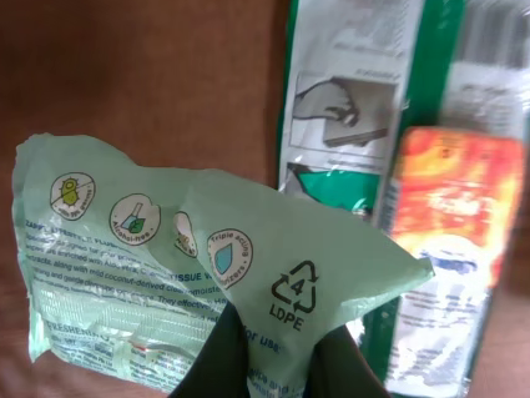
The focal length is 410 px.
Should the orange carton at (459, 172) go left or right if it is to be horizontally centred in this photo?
left
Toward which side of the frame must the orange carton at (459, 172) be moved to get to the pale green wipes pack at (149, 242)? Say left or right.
left
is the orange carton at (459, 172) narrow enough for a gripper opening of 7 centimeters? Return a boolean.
True
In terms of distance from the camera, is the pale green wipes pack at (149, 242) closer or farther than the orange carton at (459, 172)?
closer
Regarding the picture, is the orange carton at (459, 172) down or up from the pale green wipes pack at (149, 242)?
up
